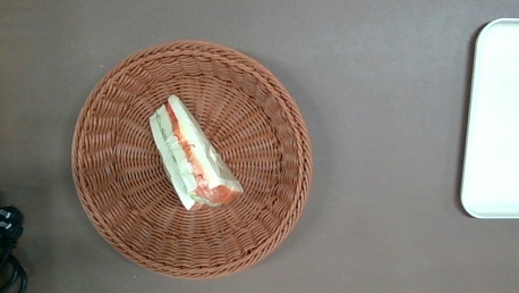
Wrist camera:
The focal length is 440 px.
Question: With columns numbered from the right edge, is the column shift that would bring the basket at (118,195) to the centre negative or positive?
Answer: Negative.

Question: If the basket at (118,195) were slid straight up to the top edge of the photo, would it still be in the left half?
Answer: Yes.

